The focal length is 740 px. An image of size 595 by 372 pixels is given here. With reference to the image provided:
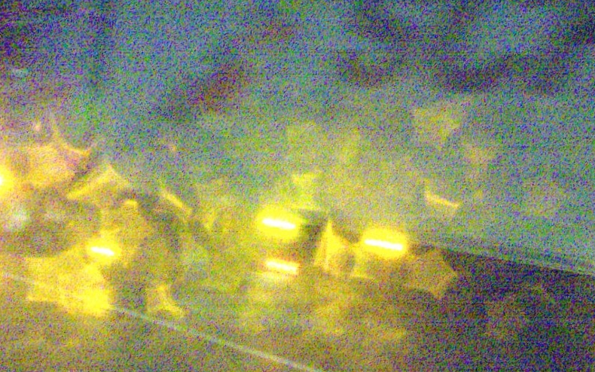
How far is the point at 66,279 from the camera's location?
8601 millimetres

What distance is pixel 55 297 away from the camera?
803cm

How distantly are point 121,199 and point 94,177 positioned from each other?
437mm

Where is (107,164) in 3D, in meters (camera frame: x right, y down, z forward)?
(-2.17, -0.24, 9.20)

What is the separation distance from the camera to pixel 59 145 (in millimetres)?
9897

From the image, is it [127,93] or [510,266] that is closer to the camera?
[510,266]

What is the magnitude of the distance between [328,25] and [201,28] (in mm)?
1768

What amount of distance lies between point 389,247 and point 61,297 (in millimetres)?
3588

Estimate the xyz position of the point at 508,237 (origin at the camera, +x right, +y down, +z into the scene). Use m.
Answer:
(1.68, 0.40, 5.75)

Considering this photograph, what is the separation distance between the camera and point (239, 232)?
7.64 metres

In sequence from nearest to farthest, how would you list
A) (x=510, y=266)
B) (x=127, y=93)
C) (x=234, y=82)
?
(x=510, y=266), (x=234, y=82), (x=127, y=93)

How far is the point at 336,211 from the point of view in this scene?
6.93 m

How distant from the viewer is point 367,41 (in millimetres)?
6841

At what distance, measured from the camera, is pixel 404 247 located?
20.8 ft

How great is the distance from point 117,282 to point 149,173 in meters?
1.26

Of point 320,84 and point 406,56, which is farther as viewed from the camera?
point 320,84

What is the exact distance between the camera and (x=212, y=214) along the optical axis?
26.0 ft

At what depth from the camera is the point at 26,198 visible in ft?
33.4

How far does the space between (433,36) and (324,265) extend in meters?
2.22

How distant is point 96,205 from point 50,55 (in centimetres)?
219

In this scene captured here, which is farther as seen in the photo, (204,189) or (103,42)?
(103,42)

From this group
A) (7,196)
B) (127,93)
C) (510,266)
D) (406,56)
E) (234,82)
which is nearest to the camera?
(510,266)

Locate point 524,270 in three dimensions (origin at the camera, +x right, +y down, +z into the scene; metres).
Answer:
(1.77, 0.64, 5.61)
